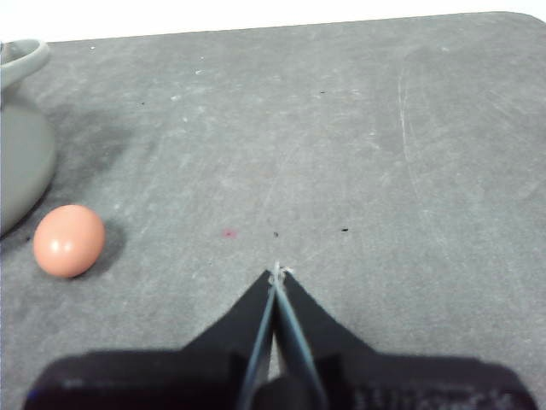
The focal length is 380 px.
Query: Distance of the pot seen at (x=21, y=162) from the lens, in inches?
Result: 11.4 in
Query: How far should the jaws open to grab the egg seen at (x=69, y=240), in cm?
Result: 4.4 cm
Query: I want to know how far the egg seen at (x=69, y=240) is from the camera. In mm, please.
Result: 251 mm
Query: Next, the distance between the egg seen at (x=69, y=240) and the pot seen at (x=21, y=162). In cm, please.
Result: 8.8 cm
